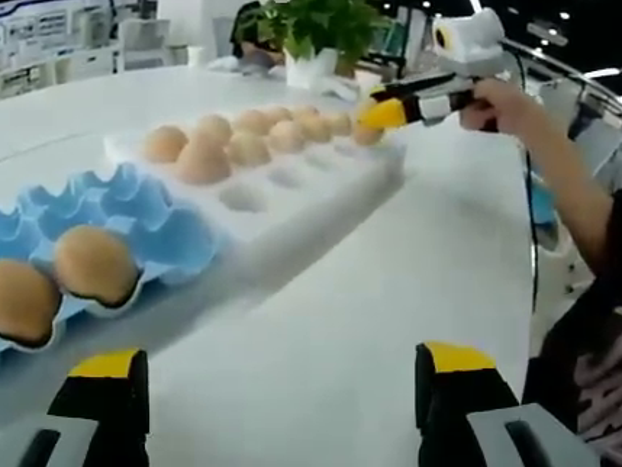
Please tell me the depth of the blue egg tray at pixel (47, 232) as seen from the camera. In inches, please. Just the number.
5.3
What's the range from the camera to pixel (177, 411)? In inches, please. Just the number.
4.4
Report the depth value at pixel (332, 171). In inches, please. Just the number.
10.8
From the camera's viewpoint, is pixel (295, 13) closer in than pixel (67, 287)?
nope
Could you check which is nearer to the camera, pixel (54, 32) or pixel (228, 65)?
pixel (228, 65)
